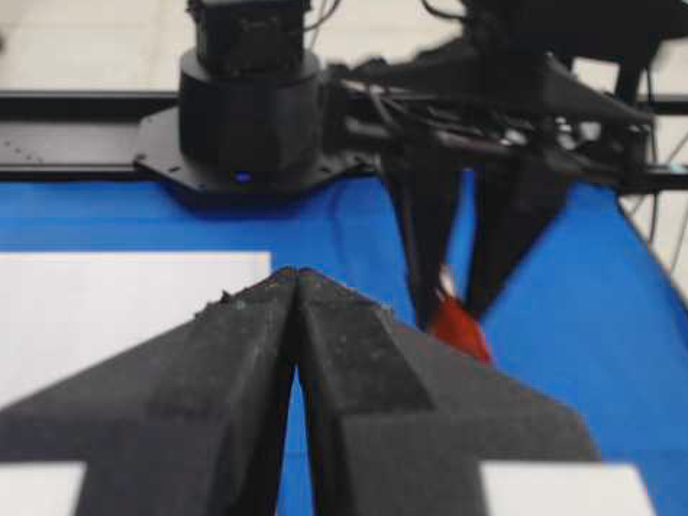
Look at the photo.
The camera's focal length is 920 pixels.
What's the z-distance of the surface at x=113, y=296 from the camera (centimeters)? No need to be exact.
About 62 cm
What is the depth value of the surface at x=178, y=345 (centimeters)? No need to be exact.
About 8 cm
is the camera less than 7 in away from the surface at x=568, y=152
Nope
